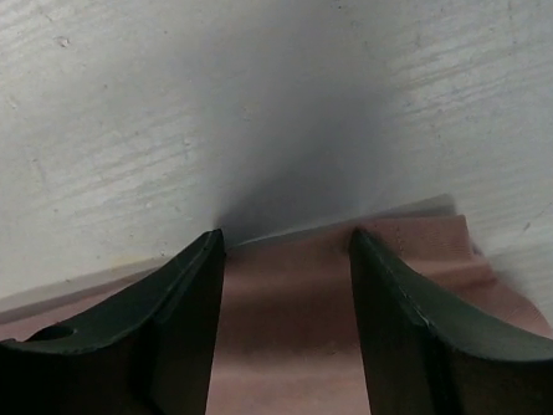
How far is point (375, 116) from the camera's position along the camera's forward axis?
12.9 centimetres

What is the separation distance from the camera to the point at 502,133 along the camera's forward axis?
0.427 feet

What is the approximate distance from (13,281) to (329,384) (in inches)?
4.52

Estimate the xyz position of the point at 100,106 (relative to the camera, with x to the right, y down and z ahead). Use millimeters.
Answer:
(-48, -27, 132)

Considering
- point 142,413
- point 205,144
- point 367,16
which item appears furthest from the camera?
point 205,144

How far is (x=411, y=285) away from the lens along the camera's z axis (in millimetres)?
100

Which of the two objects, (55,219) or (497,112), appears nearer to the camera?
(497,112)

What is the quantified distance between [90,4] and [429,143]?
95 millimetres

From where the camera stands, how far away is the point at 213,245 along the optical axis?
13.2cm

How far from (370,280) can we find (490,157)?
52mm

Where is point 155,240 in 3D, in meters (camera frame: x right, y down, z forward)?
(-0.038, 0.010, 0.154)

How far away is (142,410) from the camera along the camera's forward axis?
0.073 meters

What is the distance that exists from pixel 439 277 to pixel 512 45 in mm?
72

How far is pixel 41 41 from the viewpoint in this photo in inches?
4.86

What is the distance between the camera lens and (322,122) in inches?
5.16

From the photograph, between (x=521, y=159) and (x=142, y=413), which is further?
(x=521, y=159)

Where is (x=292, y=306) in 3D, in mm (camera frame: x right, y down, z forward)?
(5, 32, 160)

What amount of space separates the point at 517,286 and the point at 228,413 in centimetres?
11.5

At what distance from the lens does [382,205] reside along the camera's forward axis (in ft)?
0.472

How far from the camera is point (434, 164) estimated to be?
13.6 cm

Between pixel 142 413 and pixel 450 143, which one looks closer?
pixel 142 413

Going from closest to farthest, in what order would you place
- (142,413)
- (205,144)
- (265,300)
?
(142,413)
(205,144)
(265,300)
